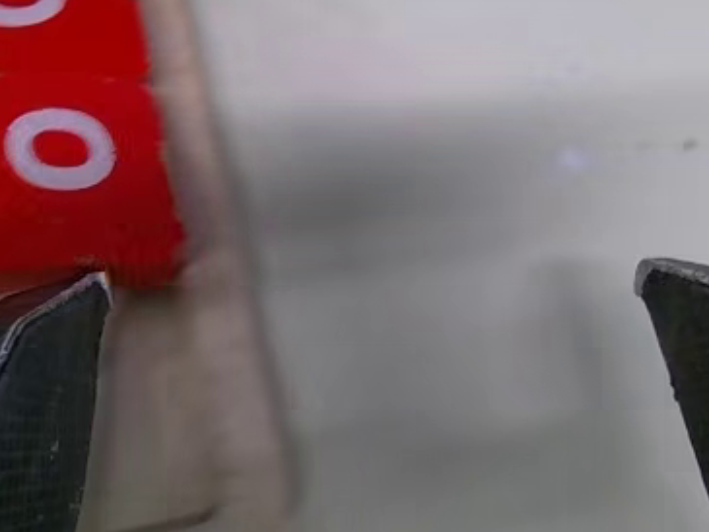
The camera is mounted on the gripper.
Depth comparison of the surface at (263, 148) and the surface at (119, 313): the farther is the surface at (263, 148).
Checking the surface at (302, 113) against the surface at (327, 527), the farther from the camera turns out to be the surface at (302, 113).
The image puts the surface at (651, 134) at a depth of 15.9 cm.
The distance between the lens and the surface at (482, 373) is 12.4 cm.
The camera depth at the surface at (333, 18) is 14.9 cm.
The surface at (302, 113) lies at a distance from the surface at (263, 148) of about 1.2 cm.
